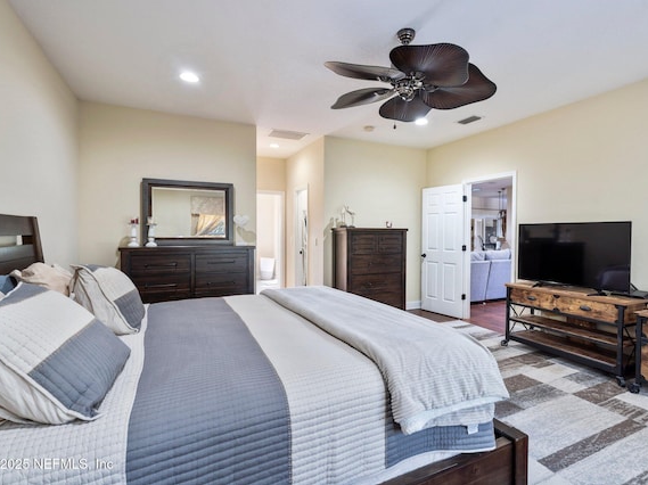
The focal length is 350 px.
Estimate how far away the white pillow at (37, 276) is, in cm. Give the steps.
Edges: (10, 274), (69, 292)
Actual size ≈ 34.3 cm
Apparent size = √((69 - 10)² + (292 - 274)²) = 62 px
Distance = focal length · actual size / apparent size = 350 · 34.3 / 62 = 193.6 cm
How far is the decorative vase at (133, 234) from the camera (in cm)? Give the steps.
Edges: (133, 219), (133, 247)
Actual size ≈ 32.2 cm
Apparent size = 247 - 219 = 28 px
Distance = focal length · actual size / apparent size = 350 · 32.2 / 28 = 402.5 cm
